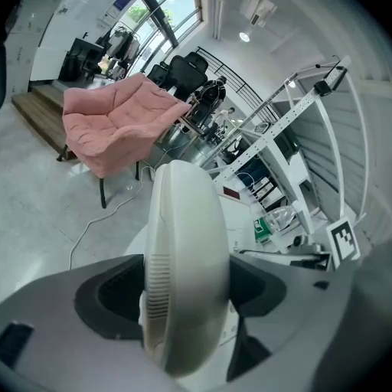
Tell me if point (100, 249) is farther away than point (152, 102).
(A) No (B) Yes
A
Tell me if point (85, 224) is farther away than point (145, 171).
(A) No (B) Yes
A
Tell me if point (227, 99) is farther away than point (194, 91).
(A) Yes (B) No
A
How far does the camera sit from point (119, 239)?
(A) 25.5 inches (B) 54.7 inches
A
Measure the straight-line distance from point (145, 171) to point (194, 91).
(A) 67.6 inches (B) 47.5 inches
B
